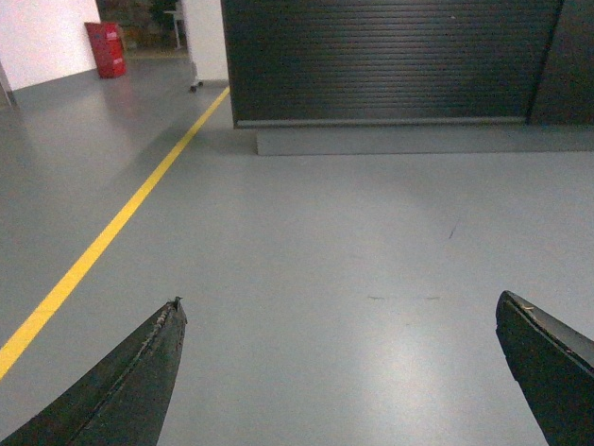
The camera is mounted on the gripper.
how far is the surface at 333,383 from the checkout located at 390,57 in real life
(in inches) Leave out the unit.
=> 52.7
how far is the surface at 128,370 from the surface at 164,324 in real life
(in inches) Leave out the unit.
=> 0.6
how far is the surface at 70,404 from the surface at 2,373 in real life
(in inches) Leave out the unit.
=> 36.4
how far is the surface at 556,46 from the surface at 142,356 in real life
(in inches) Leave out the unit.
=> 75.8
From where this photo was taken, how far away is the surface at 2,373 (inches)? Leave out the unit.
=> 30.0
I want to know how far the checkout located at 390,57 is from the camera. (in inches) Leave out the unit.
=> 61.6
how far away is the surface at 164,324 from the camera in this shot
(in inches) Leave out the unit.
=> 3.5
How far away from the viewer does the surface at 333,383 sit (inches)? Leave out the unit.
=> 28.5
